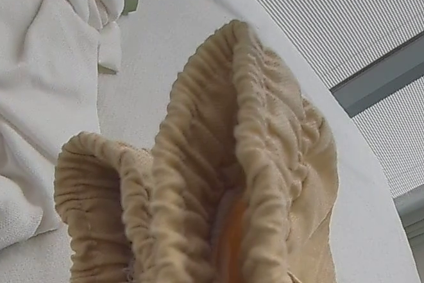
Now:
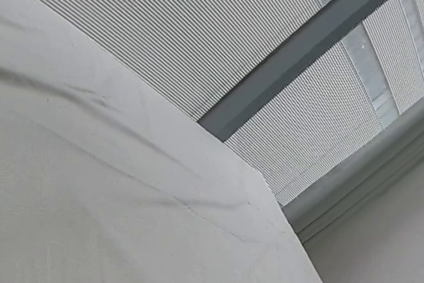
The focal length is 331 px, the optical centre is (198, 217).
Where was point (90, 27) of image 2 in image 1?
out of view
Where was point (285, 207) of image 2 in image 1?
[394, 200]
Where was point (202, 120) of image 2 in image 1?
[332, 92]
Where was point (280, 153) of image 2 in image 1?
[402, 144]
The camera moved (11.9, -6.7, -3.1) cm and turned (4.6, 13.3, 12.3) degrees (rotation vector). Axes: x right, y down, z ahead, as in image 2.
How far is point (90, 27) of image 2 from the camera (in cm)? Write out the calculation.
In image 1: out of view, so can't triangulate
Depth ≈ 103.6 cm
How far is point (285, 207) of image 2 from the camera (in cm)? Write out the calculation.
In image 1: (394, 200)
Lens distortion: too large to triangulate
Depth ≈ 189.5 cm
